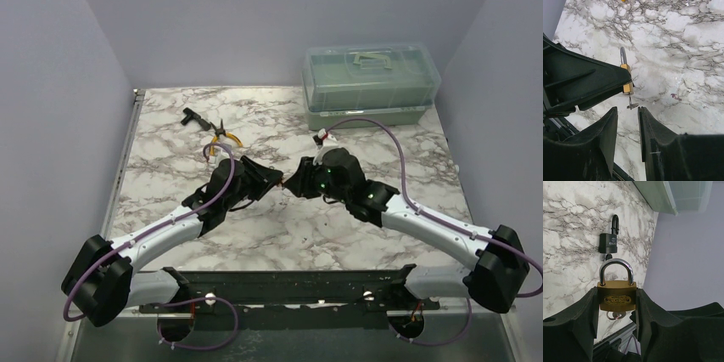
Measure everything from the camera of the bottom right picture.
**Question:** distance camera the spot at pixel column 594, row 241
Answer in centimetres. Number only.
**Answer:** 34.5

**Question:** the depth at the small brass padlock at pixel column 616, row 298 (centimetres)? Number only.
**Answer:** 13.7

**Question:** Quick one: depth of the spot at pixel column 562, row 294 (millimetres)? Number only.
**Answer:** 284

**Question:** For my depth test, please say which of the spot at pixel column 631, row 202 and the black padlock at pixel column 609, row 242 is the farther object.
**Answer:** spot at pixel column 631, row 202

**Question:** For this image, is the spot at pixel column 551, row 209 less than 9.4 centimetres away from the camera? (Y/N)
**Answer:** N

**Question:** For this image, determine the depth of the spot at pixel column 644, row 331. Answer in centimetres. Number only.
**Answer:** 8.3

